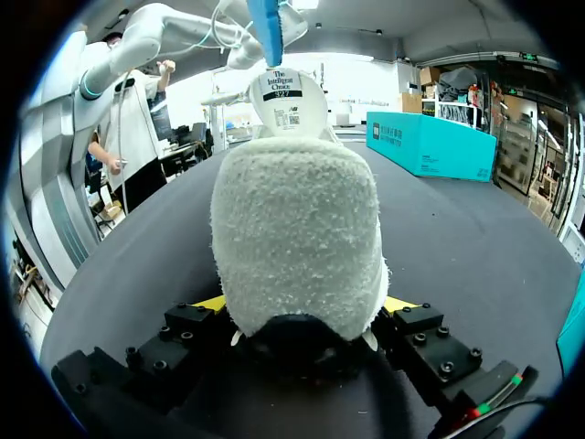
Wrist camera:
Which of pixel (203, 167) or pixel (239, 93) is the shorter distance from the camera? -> pixel (203, 167)
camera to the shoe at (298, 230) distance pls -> around 5.6 centimeters
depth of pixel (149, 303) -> around 12.6 centimeters
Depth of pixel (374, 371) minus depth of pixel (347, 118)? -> around -182.8 centimeters
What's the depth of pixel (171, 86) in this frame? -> around 279.0 centimeters
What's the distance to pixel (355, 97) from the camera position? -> around 342.7 centimeters
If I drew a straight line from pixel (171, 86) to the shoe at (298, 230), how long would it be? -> around 531.8 centimeters
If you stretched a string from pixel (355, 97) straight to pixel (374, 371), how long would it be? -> around 453.6 centimeters
